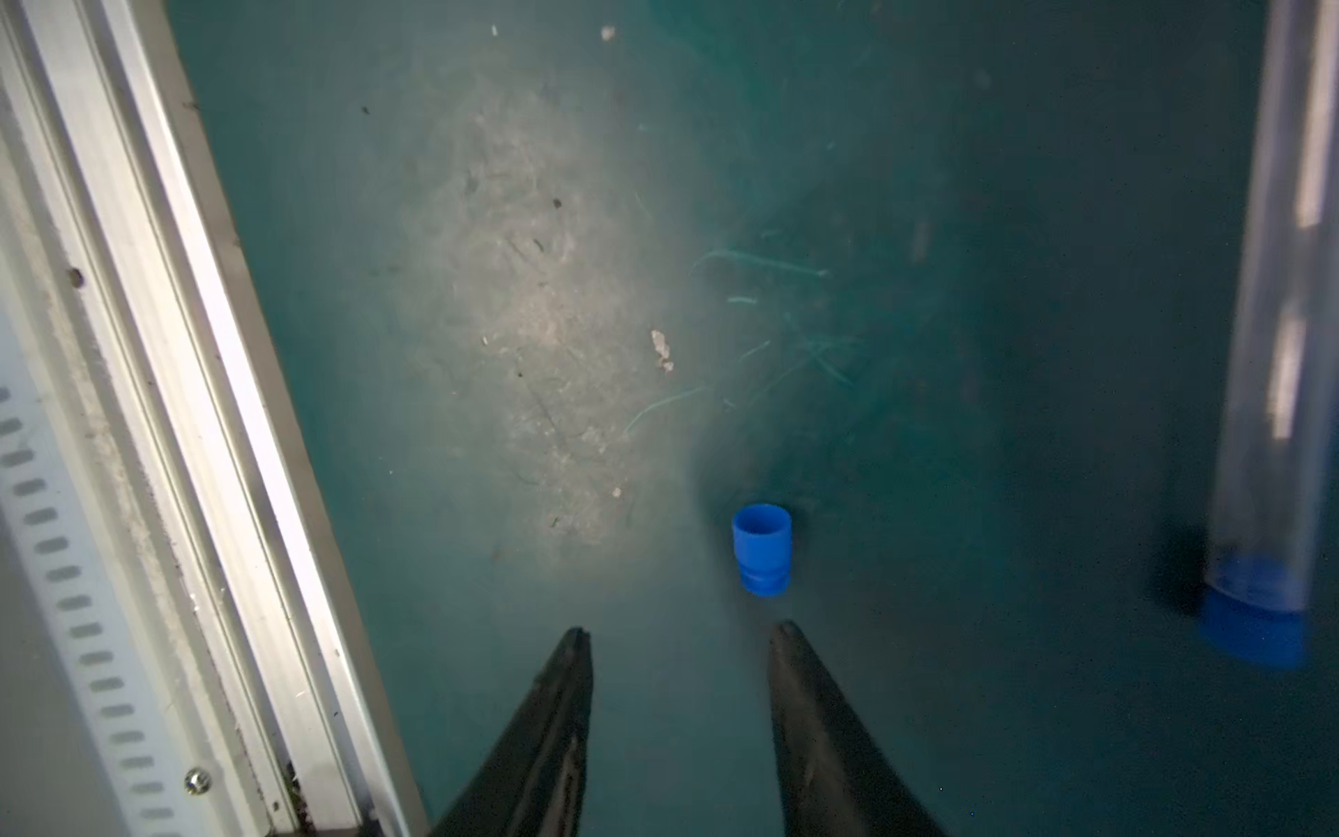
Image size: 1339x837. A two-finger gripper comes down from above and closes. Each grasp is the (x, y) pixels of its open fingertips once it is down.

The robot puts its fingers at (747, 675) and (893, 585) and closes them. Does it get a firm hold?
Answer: No

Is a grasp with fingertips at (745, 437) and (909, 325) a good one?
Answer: No

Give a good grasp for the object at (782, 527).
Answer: [[697, 552], [830, 549]]

